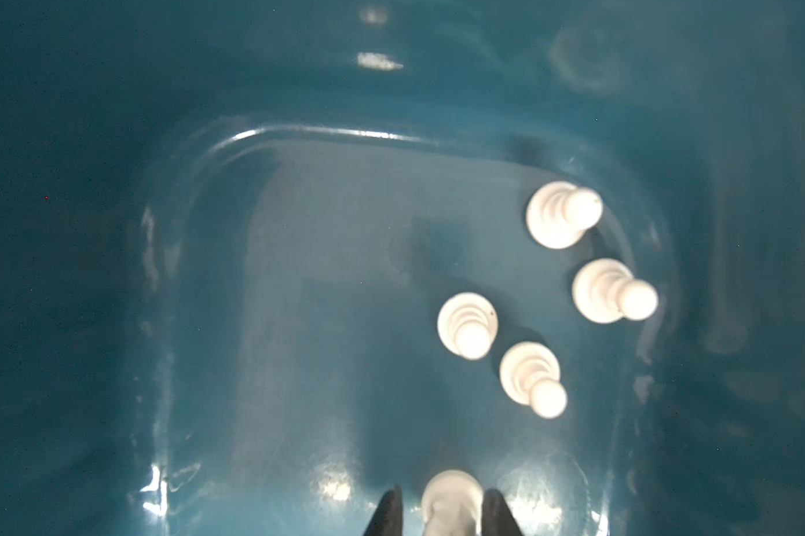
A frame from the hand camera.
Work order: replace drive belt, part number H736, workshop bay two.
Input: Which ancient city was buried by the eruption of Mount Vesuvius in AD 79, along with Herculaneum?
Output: Pompeii
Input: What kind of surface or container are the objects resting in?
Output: They are in a shiny teal-blue container with a rounded-corner bottom.
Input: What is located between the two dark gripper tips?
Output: A white pawn-like piece
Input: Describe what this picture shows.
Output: A camera looks down on five white pawn-like pieces in a glossy blue bin, with one of them between two dark gripper fingers at the bottom edge.
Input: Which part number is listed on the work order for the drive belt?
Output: The part number listed is H736.
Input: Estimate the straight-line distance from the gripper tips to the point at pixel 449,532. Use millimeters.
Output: 4 millimetres
